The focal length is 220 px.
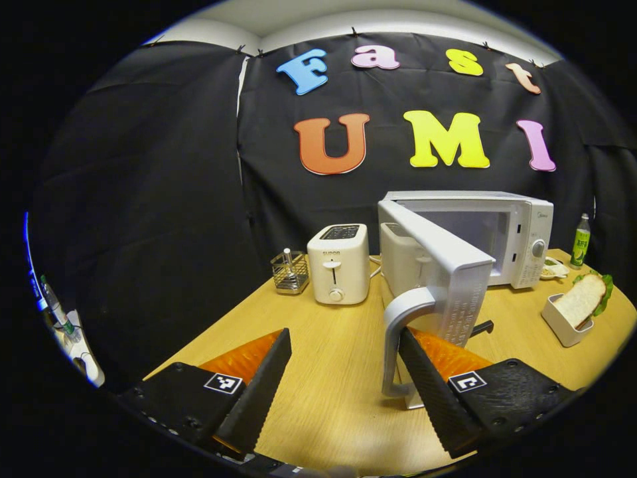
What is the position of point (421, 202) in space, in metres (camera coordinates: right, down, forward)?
(0.189, -0.079, 0.353)

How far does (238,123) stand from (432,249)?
0.976 meters

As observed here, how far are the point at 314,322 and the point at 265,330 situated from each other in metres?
0.100

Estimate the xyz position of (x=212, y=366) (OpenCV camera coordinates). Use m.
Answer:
(-0.062, 0.077, 0.086)

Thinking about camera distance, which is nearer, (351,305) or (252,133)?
(351,305)

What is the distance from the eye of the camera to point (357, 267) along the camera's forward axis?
0.412 metres

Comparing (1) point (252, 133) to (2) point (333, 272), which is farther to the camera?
(1) point (252, 133)

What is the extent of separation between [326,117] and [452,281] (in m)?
0.850

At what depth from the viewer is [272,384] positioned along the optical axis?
9.2 centimetres

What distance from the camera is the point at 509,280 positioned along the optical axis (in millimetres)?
325

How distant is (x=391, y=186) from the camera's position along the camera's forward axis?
0.735 meters

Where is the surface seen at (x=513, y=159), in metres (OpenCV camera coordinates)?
(0.772, -0.386, 0.526)

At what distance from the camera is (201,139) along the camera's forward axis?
2.082 feet

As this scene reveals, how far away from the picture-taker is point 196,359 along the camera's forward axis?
0.906 ft

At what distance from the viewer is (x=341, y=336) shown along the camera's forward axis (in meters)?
0.332

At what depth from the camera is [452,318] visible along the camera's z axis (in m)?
0.103

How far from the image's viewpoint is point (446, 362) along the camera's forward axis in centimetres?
7.9

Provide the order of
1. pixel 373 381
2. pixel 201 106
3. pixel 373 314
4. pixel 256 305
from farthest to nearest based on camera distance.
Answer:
pixel 201 106
pixel 256 305
pixel 373 314
pixel 373 381

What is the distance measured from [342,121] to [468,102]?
22.17 inches

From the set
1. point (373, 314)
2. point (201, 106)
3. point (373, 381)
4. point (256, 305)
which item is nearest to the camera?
point (373, 381)

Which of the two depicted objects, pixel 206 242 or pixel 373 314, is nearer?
pixel 373 314

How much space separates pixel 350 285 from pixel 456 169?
66.3 cm

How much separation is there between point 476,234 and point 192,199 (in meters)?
0.896
